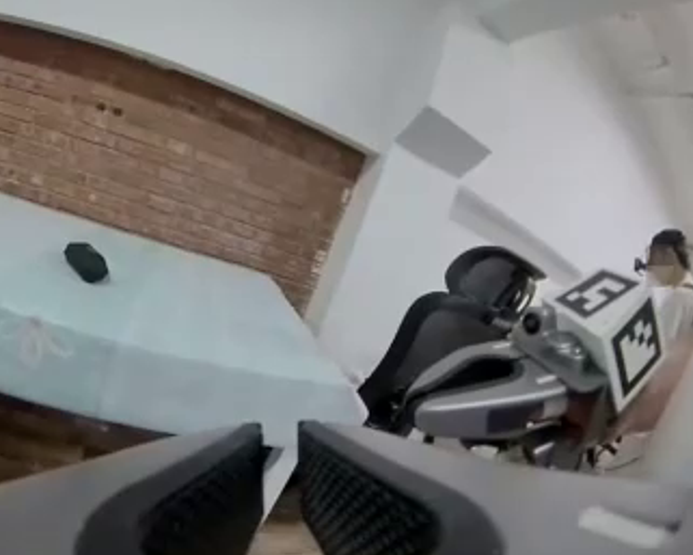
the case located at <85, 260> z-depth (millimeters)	550
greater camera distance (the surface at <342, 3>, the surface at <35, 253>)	surface at <342, 3>
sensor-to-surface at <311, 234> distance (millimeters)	1430
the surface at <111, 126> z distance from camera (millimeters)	948
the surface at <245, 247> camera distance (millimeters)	1313
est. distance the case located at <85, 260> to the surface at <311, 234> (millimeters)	980
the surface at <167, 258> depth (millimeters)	966
